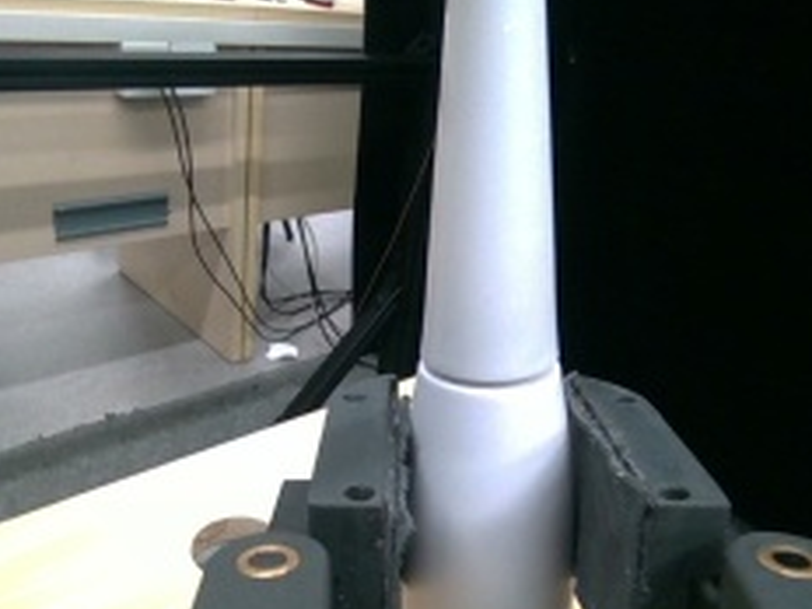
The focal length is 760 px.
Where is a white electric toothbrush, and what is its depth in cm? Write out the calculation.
Location: (488, 596)
Edges: (415, 397), (562, 401)
Size in the image = sqrt((562 - 415)^2 + (401 - 397)^2) = 147 px
True size: about 1.8 cm
Distance from the camera = focal length * true size / size in the image = 760 * 1.8 / 147 = 9.3 cm
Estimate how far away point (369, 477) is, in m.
0.080
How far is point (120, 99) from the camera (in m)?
1.282
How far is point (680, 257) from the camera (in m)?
0.908
